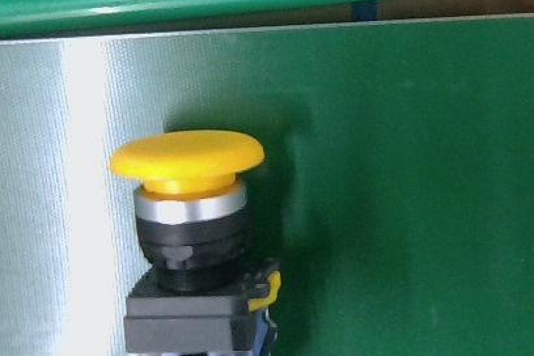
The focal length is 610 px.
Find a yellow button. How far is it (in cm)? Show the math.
Pixel: (182, 164)
Edges: (112, 168), (262, 160)
Size in pixels = √((262 − 112)² + (168 − 160)²) = 150 px
Real size ≈ 3.9 cm
Depth = focal length × real size / size in pixels = 610 × 3.9 / 150 = 15.9 cm
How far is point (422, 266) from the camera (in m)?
0.18
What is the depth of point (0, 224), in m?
0.19
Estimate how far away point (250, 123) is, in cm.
17.9
